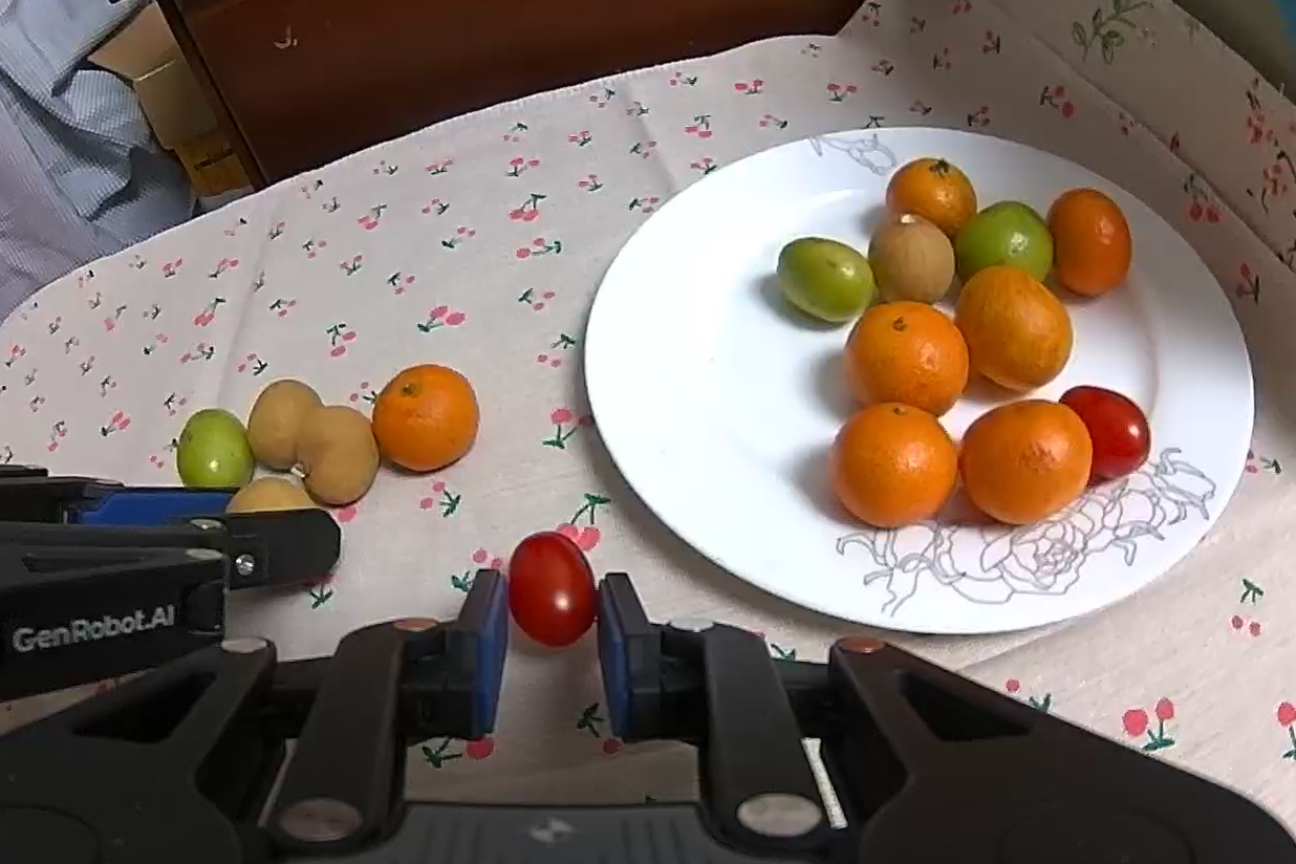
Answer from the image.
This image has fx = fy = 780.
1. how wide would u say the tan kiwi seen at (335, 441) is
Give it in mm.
Close to 25 mm.
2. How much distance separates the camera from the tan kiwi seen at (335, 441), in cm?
Somewhere near 22.5 cm.
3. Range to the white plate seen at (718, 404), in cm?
21.4 cm.
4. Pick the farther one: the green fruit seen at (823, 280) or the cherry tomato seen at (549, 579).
The green fruit is further.
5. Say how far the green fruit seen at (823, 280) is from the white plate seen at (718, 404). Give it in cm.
Estimated: 4.8 cm.
